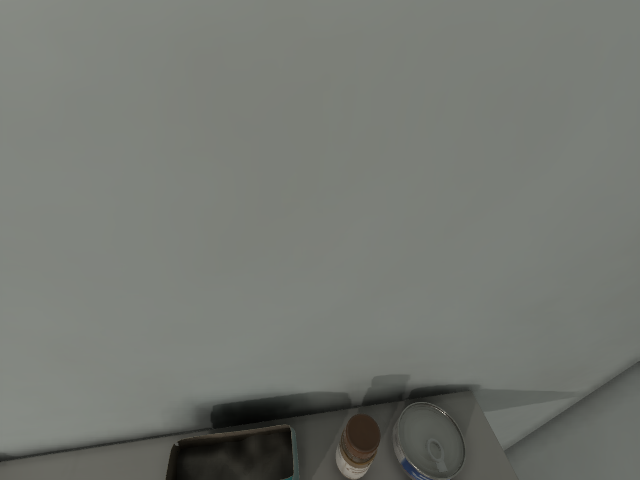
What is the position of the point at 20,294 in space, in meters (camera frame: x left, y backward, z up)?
(0.209, -0.203, -0.038)

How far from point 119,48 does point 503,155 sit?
0.721 ft

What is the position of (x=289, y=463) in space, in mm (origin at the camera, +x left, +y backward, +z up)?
(36, -340, -262)

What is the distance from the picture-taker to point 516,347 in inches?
15.34

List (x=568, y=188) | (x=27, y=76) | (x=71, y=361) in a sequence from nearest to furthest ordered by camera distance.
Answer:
1. (x=27, y=76)
2. (x=568, y=188)
3. (x=71, y=361)

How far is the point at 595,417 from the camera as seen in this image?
581 mm

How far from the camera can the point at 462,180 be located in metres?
0.199

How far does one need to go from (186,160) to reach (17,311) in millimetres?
183

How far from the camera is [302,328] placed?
0.283m

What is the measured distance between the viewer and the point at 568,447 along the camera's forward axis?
64.1 centimetres

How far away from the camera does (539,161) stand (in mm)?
199

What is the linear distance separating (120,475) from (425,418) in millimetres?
391

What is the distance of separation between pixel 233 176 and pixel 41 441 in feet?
1.436

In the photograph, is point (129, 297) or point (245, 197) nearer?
point (245, 197)

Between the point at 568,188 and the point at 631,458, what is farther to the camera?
the point at 631,458

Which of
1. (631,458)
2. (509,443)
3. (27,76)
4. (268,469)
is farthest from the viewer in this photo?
(509,443)

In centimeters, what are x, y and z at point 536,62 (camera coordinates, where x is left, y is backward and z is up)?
(-11.7, -15.7, 9.6)

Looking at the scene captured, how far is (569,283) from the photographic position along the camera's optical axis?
1.006 feet

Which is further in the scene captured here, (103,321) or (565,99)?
(103,321)

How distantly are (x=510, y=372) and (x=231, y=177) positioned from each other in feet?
1.644

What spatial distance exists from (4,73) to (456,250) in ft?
0.950

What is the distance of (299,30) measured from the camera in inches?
5.18

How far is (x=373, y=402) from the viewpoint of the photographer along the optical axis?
437 millimetres
